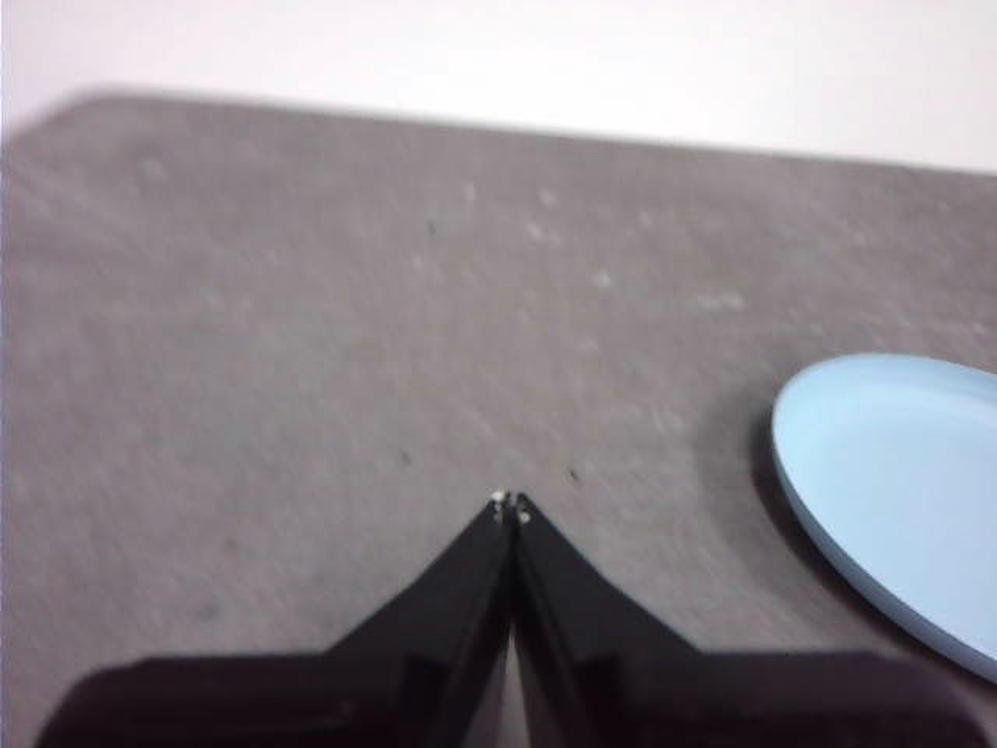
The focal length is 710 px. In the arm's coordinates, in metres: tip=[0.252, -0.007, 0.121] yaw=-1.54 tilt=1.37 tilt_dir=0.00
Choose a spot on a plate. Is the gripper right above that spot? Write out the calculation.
Plate: pixel (884, 440)
Going straight down, the gripper lands: below the image
Error right in the image: about 0.201 m
Error up in the image: about 0.185 m
Image right, in the arm's axes = (cos(yaw), sin(yaw)) = (cos(-1.54), sin(-1.54)) = (0.031, -1.000)
Image up, in the arm's axes = (-sin(yaw), cos(yaw)) = (1.000, 0.031)
Move = error right * image right + error up * image up = 0.201 * (0.031, -1.000) + 0.185 * (1.000, 0.031) = (0.191, -0.195) m
New position = tip + move = (0.252, -0.007) + (0.191, -0.195) = (0.443, -0.202) m
Distance to move = sqrt(0.191^2 + (-0.195)^2) = 0.273 m
Lined up (within 0.02 m)? 0.273 >= 0.02, so no
